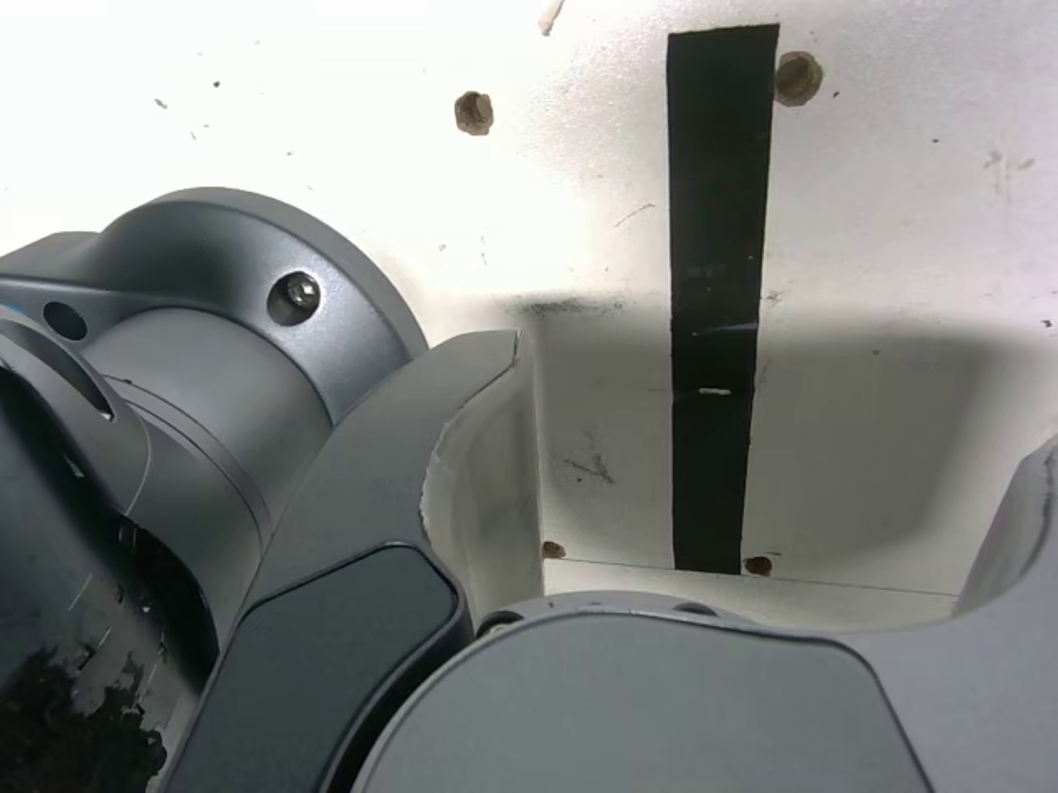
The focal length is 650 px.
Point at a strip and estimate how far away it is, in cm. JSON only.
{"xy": [721, 298], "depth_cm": 14.9}
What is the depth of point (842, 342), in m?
0.148
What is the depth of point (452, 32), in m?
0.129
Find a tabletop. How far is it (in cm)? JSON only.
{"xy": [333, 83], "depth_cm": 14.0}
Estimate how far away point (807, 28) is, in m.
0.116
